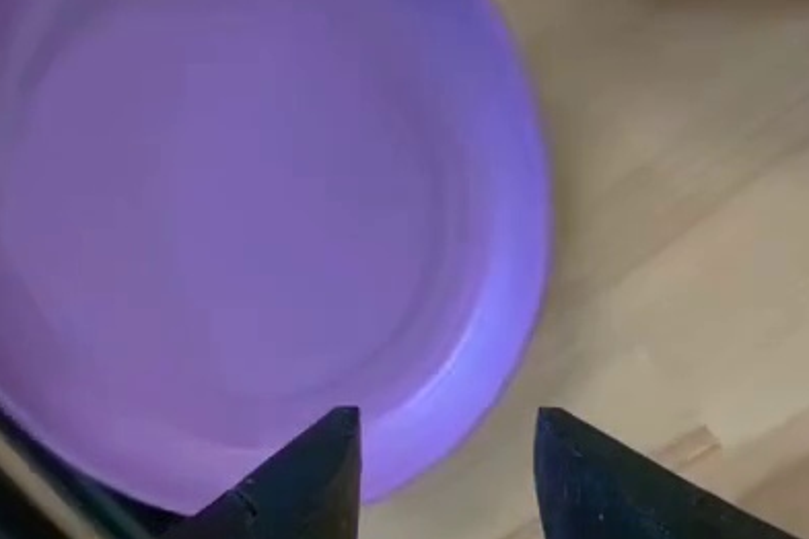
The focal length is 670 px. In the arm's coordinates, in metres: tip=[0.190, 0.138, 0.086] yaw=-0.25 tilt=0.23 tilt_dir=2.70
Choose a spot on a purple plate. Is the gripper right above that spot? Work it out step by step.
Purple plate: pixel (206, 214)
Spot straight below the gripper: (497, 307)
Gap right in the image ≈ -0.092 m
Gap up in the image ≈ 0.021 m
Image right, in the arm's axes = (cos(yaw), sin(yaw)) = (cos(-0.25), sin(-0.25)) = (0.969, -0.247)
Image up, in the arm's axes = (-sin(yaw), cos(yaw)) = (0.247, 0.969)
Move = gap right × image right + gap up × image up = -0.092 × (0.969, -0.247) + 0.021 × (0.247, 0.969) = (-0.084, 0.043) m
Target = tip + move = (0.190, 0.138) + (-0.084, 0.043) = (0.106, 0.181) m
Distance to move = √((-0.084)² + 0.043²) = 0.094 m
Lined up (within 0.02 m)? 0.094 ≥ 0.02, so no
